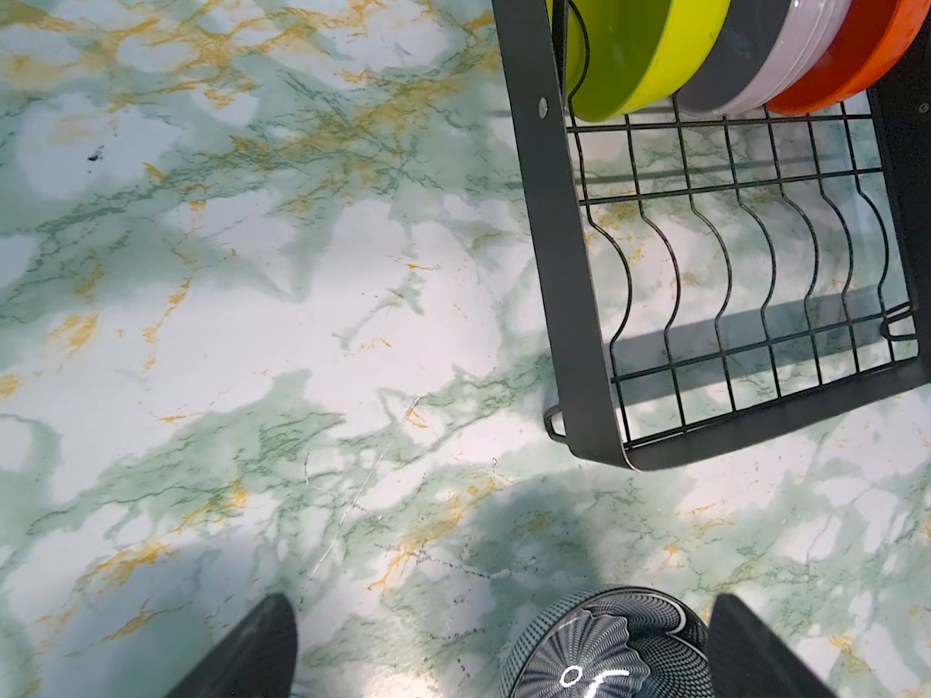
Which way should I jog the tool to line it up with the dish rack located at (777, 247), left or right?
right

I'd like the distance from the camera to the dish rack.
approximately 14 inches

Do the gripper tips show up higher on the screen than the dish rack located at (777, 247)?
no

